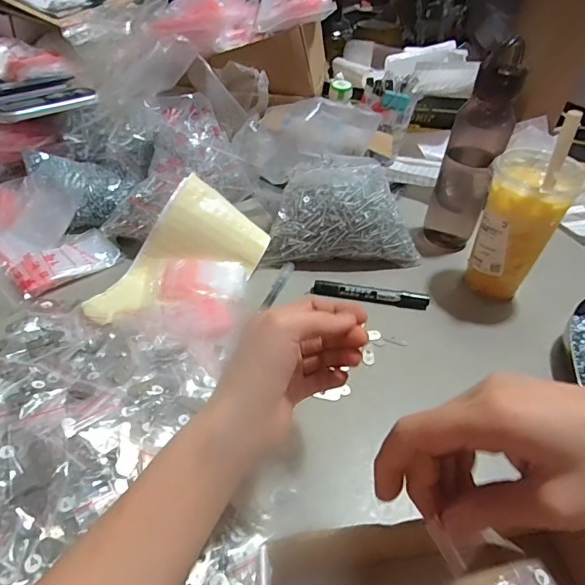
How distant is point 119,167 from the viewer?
619 millimetres

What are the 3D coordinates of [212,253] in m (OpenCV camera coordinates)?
(-0.096, -0.047, 0.544)

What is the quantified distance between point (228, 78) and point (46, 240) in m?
0.351

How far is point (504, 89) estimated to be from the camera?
521mm

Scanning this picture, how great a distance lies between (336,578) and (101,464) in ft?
0.591

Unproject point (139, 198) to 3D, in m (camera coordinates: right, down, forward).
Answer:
(-0.185, -0.114, 0.546)

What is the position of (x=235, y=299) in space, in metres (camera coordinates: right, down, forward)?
(-0.064, 0.008, 0.509)

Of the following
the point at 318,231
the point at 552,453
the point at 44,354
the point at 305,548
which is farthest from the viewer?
the point at 318,231

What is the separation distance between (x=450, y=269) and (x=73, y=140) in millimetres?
527

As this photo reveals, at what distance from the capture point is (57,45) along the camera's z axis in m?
0.736

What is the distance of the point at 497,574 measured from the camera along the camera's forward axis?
323mm

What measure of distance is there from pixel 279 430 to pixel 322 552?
73mm

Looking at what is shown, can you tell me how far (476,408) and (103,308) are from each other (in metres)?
0.390

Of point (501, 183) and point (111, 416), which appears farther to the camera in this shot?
point (501, 183)

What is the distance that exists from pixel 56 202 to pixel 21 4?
1.151ft

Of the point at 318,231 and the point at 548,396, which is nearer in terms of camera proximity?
the point at 548,396

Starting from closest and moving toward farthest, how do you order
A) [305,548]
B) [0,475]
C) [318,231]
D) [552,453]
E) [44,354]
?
[552,453] < [305,548] < [0,475] < [44,354] < [318,231]

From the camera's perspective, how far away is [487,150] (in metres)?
0.555

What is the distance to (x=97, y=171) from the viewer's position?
605 mm

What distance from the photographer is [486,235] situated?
525 millimetres

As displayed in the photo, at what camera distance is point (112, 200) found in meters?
0.588

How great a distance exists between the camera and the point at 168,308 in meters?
0.470

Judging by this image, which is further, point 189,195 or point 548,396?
point 189,195
